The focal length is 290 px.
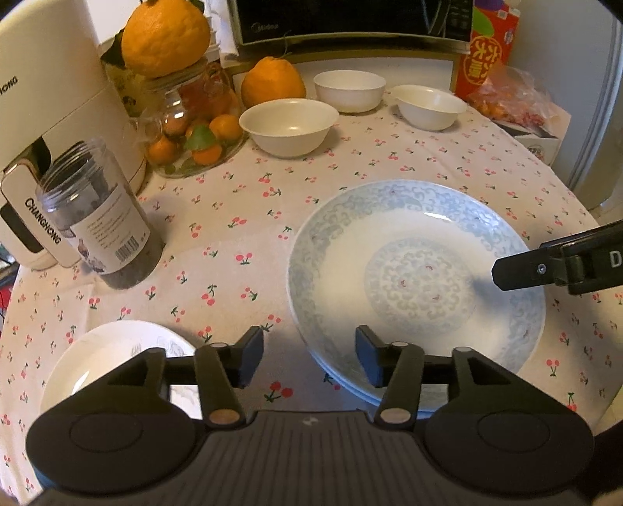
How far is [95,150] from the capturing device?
0.554ft

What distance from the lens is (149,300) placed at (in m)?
0.212

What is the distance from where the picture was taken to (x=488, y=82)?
0.551 metres

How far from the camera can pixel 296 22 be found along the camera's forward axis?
1.059 feet

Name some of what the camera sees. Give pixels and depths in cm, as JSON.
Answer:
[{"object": "blue-patterned plate", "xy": [417, 280], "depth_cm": 19.2}]

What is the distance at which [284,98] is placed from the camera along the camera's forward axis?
35.8 centimetres

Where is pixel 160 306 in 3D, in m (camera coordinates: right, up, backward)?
(-0.119, -0.034, -0.209)

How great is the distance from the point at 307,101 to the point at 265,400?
345 mm

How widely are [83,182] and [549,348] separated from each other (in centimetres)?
36.2

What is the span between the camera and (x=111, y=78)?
0.245m

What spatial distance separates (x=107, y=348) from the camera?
0.171 metres

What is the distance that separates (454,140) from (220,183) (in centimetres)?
31.8

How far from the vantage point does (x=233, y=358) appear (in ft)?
0.330

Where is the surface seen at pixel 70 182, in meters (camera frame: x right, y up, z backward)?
(-0.161, 0.055, -0.140)

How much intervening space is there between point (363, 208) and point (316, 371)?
0.128 metres

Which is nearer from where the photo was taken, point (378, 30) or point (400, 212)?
point (400, 212)

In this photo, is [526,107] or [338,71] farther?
[526,107]

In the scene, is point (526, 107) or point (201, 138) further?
point (526, 107)
